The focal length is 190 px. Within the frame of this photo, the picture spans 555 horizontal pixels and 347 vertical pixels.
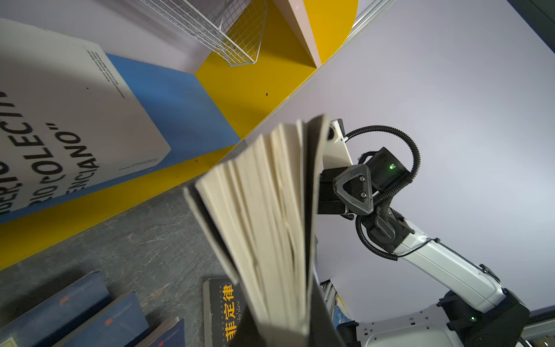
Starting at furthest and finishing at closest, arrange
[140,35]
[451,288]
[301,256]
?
[140,35]
[451,288]
[301,256]

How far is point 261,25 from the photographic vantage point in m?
0.427

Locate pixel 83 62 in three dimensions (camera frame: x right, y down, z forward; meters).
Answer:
(-0.226, -0.116, 0.222)

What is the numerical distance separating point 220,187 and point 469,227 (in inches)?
35.00

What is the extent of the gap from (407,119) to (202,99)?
684mm

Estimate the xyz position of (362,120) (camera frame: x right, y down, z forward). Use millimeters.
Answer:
(318, -182, 755)

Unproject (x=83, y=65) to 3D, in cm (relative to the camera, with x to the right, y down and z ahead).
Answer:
(-22.3, -11.1, 21.9)

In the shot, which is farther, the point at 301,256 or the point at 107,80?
the point at 107,80

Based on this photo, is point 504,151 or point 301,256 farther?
point 504,151

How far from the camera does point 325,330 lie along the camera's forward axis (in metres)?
0.060

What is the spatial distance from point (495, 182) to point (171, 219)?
94.0 cm

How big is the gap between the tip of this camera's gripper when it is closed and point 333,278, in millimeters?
834

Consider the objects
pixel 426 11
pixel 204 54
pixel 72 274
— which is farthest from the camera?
pixel 426 11

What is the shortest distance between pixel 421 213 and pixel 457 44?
53.7 centimetres

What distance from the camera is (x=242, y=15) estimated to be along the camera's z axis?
436 millimetres

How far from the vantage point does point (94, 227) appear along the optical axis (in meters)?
0.306

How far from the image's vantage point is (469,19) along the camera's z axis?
0.619 metres

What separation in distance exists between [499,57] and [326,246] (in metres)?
0.813

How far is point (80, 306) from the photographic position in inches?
9.38

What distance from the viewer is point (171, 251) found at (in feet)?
1.238

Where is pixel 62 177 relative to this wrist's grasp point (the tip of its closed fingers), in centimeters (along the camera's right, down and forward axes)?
(-18.2, -4.6, 6.8)

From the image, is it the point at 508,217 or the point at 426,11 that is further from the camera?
the point at 426,11

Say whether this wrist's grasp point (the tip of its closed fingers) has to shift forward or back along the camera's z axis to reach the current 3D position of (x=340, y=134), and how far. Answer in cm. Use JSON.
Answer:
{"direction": "forward", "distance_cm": 21.4}

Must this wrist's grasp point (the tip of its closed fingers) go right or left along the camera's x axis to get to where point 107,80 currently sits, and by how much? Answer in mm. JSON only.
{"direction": "left", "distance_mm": 209}

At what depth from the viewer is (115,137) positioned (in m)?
0.210

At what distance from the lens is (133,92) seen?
320mm

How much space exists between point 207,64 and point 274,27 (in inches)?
7.38
